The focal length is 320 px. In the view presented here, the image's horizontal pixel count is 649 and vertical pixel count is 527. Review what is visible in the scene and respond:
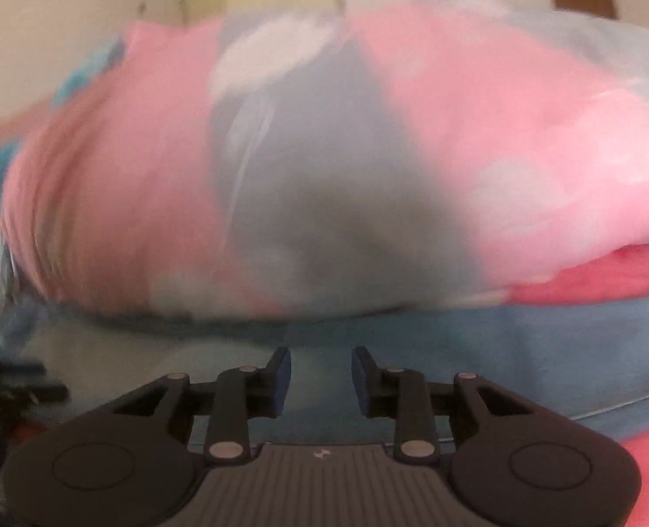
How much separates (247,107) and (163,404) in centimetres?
22.1

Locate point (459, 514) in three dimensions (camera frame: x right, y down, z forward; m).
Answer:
(0.021, 0.039, 0.037)

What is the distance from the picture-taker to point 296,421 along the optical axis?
178 mm

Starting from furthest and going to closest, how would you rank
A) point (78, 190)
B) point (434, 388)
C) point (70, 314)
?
point (70, 314) > point (78, 190) > point (434, 388)

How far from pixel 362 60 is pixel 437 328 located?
205mm

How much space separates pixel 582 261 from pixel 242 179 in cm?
27.8

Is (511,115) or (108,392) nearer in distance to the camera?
(511,115)

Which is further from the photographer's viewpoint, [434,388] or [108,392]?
[108,392]

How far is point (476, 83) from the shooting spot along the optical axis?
178 millimetres

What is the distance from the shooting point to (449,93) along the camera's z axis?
0.184m

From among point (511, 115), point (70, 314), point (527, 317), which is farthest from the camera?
point (70, 314)

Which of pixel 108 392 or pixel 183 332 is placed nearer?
pixel 108 392

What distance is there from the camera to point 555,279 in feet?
0.771

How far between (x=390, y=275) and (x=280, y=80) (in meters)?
0.171

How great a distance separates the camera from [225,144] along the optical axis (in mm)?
223

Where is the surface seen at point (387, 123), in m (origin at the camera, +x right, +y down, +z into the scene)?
(0.040, -0.089, 0.192)

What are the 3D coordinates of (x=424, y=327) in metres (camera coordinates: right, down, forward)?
(0.072, 0.046, 0.225)

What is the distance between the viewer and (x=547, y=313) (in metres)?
0.208

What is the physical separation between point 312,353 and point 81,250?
0.262m

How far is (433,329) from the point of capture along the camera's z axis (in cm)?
22.2

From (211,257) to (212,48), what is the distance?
0.717ft

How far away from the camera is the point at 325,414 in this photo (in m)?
0.179

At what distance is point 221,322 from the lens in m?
0.270
